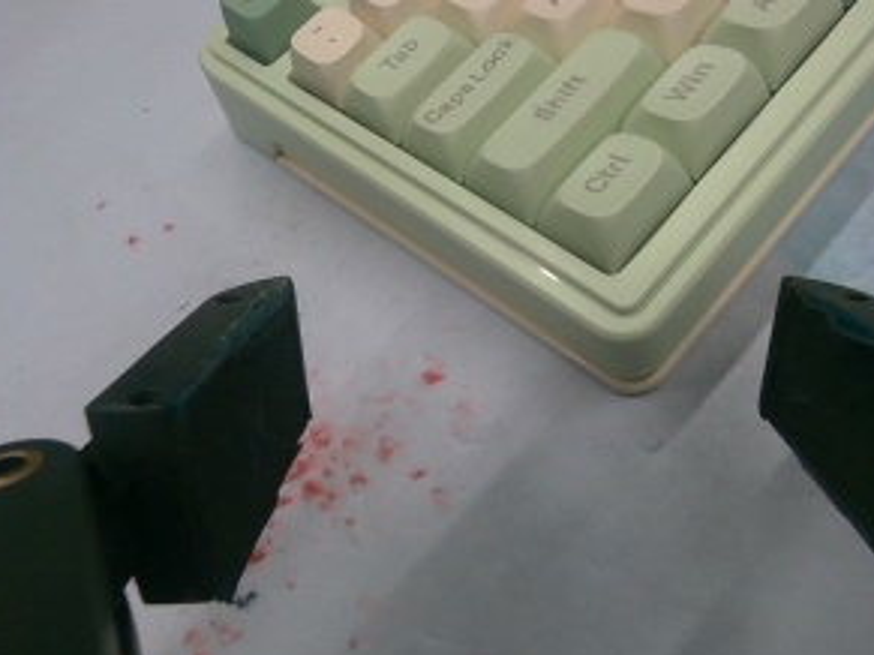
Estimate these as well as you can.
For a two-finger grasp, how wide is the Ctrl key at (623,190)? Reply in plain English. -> About 0.022 m.
